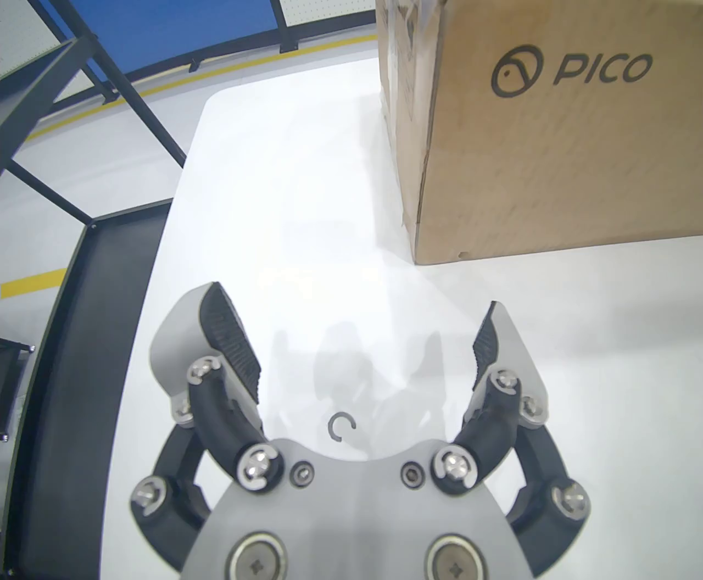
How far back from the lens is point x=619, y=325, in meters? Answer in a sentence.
Seen from the camera, point x=619, y=325 lies at a depth of 0.175 m.

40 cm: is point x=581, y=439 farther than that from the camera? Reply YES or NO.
NO

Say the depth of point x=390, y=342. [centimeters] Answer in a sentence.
The distance between the lens and point x=390, y=342 is 19.6 cm.

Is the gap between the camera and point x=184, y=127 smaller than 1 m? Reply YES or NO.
NO

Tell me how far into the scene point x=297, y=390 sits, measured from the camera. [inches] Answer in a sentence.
The range from the camera to point x=297, y=390 is 7.4 in.

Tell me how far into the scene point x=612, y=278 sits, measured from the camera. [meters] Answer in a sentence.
The camera sees point x=612, y=278 at a depth of 0.189 m.

